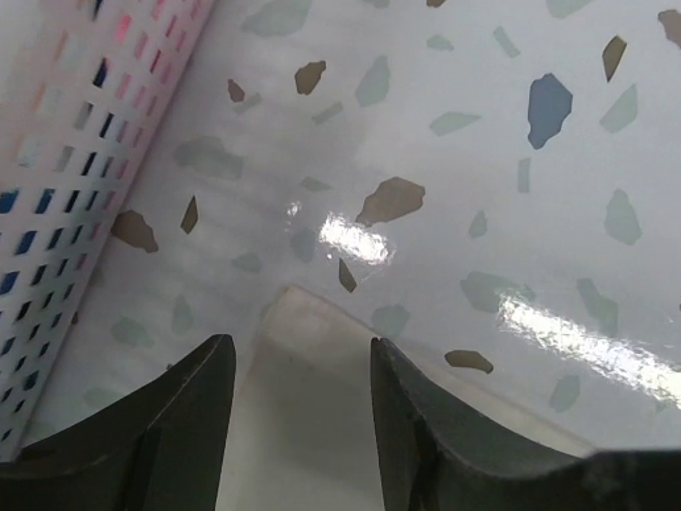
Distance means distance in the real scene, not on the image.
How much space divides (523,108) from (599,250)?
0.047 m

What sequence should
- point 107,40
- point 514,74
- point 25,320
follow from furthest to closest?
point 514,74 → point 25,320 → point 107,40

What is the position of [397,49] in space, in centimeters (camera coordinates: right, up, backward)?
(1.8, 6.5, -16.2)

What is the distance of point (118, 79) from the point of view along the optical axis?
0.122 metres

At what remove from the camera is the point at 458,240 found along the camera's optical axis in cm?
15.6

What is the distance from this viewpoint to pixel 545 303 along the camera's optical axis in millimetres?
151

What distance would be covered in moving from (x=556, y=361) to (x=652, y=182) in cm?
5.7

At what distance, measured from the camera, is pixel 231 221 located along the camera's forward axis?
0.171 metres

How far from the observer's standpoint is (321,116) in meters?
0.167

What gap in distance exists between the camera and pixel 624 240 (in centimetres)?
14.7

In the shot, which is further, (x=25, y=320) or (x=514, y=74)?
(x=514, y=74)

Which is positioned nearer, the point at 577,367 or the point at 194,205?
the point at 577,367

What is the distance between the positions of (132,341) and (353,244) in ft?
0.278

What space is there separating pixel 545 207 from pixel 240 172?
9.6cm

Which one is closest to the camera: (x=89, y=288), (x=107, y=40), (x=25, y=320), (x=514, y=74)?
(x=107, y=40)

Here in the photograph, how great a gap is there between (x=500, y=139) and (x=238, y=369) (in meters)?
0.110

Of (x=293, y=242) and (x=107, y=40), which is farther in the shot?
(x=293, y=242)

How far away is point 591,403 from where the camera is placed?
0.483 feet

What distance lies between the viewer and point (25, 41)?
0.073 meters

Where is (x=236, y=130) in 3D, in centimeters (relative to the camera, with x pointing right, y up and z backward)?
(-3.5, 4.2, -17.2)

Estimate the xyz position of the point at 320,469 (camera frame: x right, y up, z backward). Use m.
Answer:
(-0.007, -0.068, -0.162)

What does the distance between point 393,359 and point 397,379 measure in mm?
14

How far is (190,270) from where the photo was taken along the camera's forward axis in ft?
0.570
